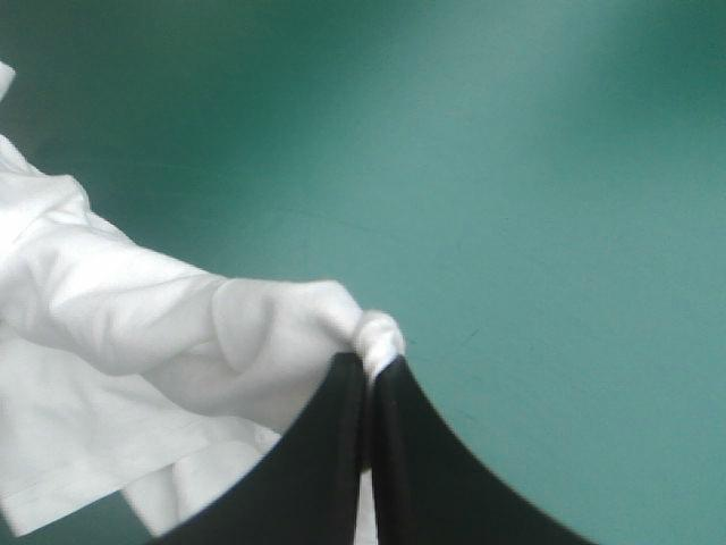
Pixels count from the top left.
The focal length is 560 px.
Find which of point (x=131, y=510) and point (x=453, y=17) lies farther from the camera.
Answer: point (x=453, y=17)
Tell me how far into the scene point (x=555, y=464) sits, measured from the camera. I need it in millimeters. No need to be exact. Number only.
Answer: 322
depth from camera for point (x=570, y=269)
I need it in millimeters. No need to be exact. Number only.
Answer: 349
